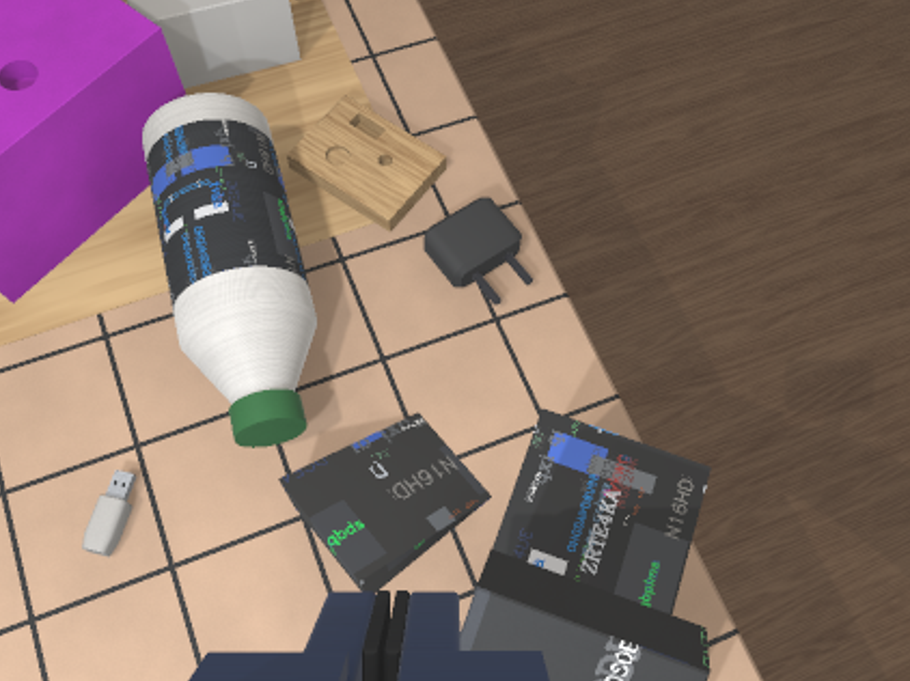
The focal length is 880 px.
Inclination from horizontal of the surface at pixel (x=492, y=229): 1°
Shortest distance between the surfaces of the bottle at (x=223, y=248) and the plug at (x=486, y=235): 59 mm
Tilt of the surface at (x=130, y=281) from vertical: 90°
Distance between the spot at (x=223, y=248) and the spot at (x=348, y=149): 108 mm
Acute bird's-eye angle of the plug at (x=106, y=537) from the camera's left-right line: 77°
